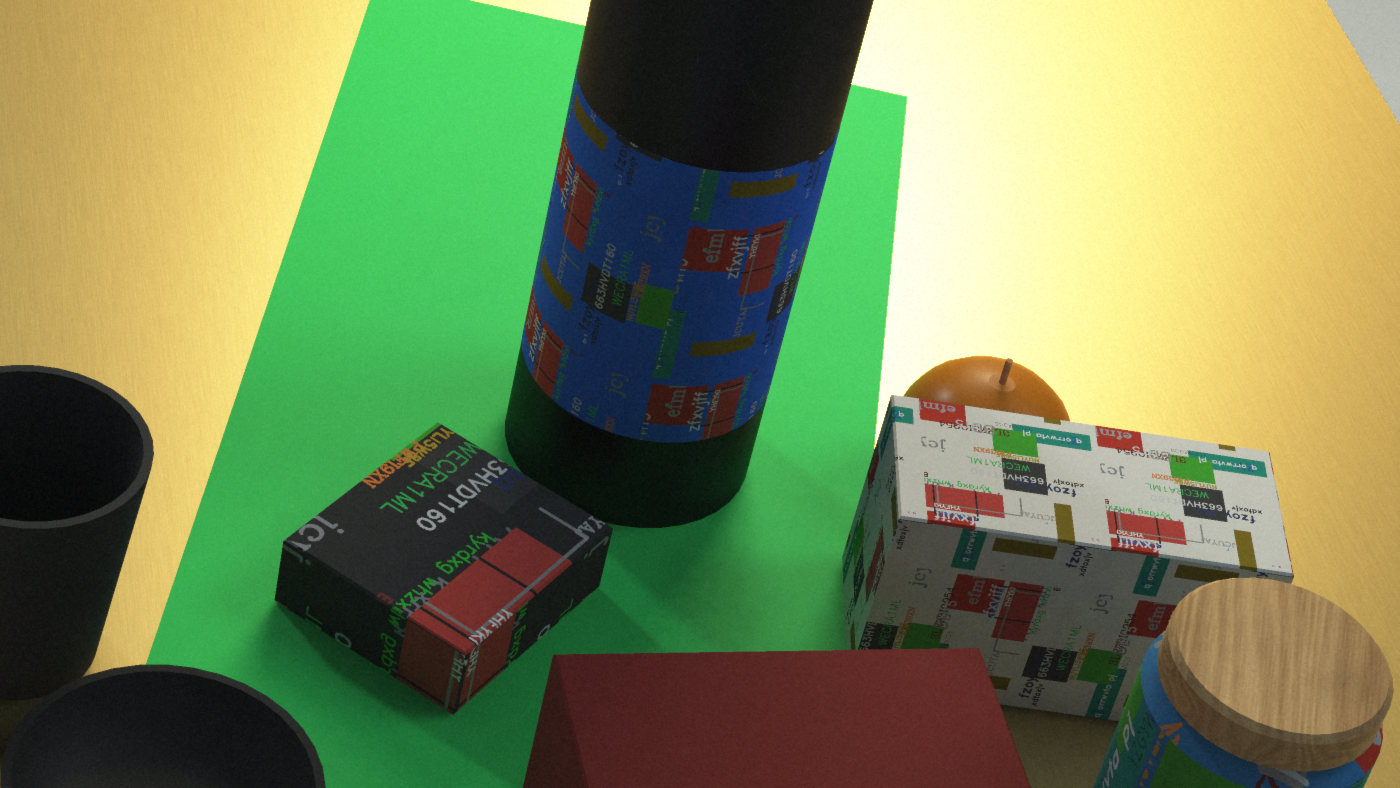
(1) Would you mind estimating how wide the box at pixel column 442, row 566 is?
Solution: Something like 8.1 cm.
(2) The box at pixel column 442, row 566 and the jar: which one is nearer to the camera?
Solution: The jar is closer to the camera.
